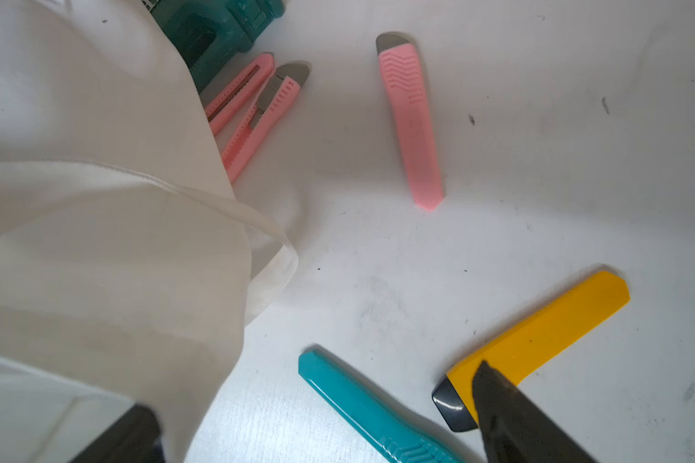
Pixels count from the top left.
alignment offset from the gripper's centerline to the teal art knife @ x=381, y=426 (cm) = right by 3.9, down by 14.8
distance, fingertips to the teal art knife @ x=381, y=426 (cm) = 17.2
